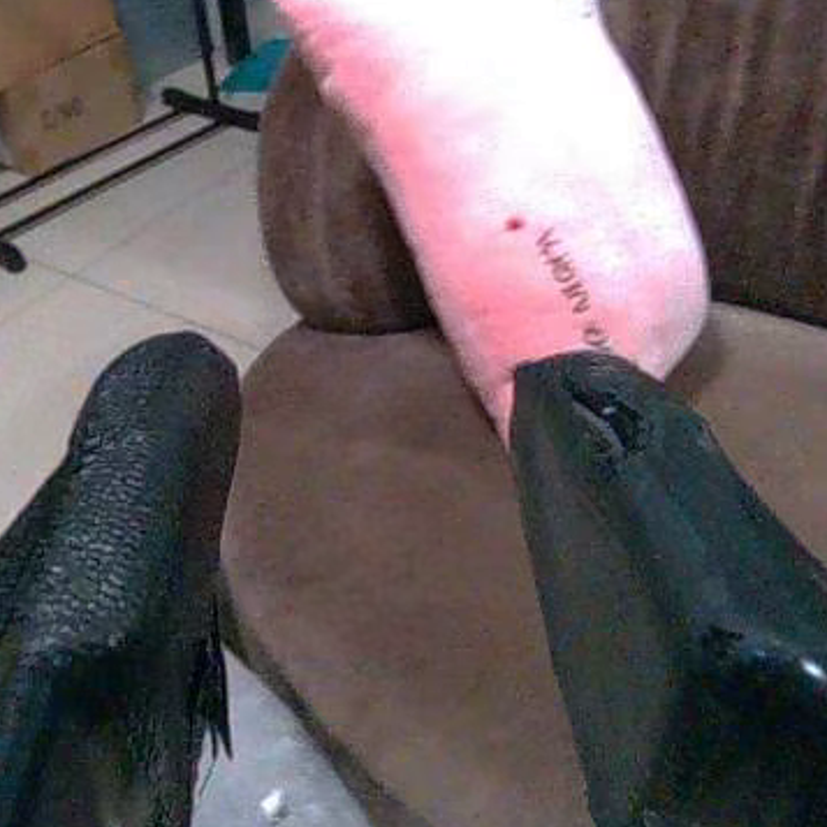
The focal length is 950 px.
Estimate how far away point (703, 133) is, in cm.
75.5
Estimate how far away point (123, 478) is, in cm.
7.0
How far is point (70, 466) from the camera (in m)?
0.075
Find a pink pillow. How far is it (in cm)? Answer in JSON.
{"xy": [503, 154], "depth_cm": 59.8}
